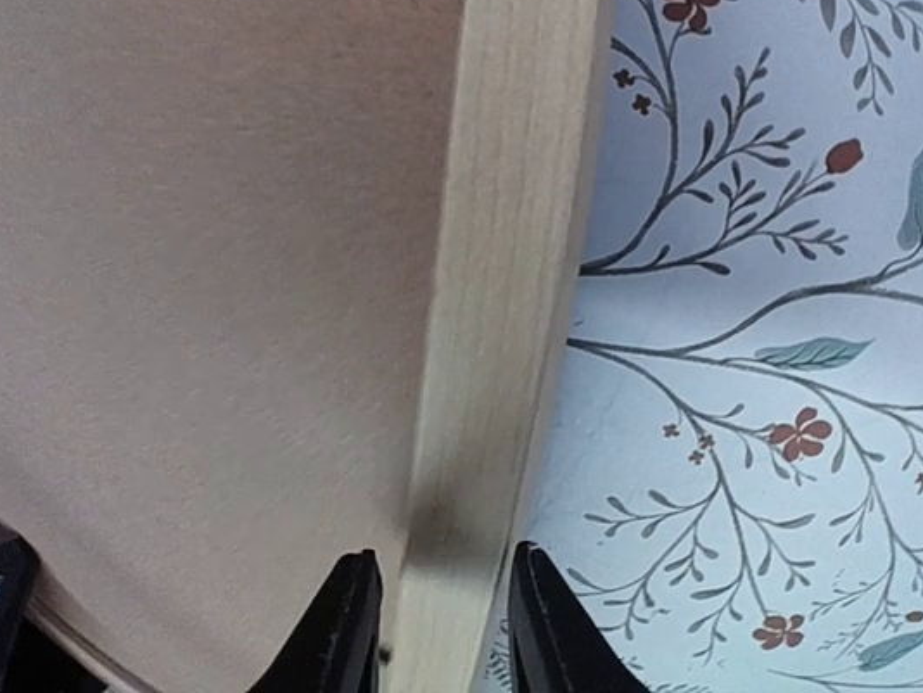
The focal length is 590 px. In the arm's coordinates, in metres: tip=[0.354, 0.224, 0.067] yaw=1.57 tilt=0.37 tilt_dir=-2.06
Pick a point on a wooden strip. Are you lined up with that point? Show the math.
Wooden strip: pixel (521, 11)
Where the gripper would land: (514, 419)
Offset right in the picture ≈ 0.008 m
Offset up in the picture ≈ 0.092 m
Picture right, in the arm's axes = (cos(yaw), sin(yaw)) = (cos(1.57), sin(1.57)) = (0.001, 1.000)
Picture up, in the arm's axes = (-sin(yaw), cos(yaw)) = (-1.000, 0.001)
Move = offset right × picture right + offset up × picture up = 0.008 × (0.001, 1.000) + 0.092 × (-1.000, 0.001) = (-0.092, 0.008) m
Goal = tip + move = (0.354, 0.224) + (-0.092, 0.008) = (0.262, 0.232) m
Distance to move = √((-0.092)² + 0.008²) = 0.092 m
Lined up (within 0.02 m)? 0.092 ≥ 0.02, so no
